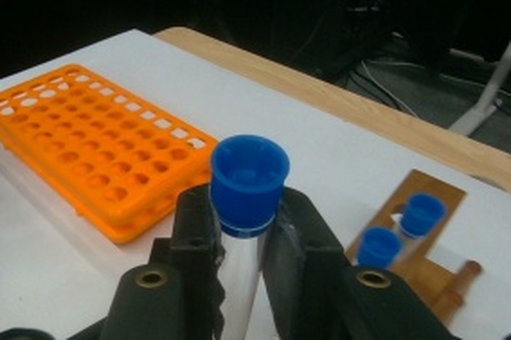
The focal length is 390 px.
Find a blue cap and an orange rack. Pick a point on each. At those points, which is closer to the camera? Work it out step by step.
Blue cap: at (251, 161), depth ≈ 7.8 cm
Orange rack: at (112, 150), depth ≈ 34.3 cm
Comparison: 7.8 < 34.3
Closer: blue cap
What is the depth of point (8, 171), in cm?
39.9
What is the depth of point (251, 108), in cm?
47.3
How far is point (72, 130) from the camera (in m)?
0.366
